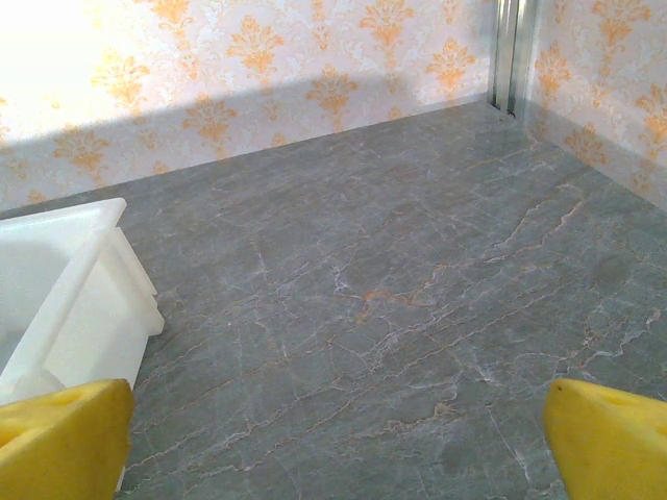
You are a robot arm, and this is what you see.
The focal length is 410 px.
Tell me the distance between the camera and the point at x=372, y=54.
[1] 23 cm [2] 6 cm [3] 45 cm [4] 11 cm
[3]
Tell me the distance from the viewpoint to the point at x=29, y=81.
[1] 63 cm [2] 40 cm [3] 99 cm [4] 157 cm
[2]
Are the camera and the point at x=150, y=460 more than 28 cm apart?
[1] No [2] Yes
[1]
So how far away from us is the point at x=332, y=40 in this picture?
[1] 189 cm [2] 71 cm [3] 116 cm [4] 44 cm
[4]
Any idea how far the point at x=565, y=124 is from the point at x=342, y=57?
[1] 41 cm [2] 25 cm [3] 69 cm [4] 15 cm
[2]
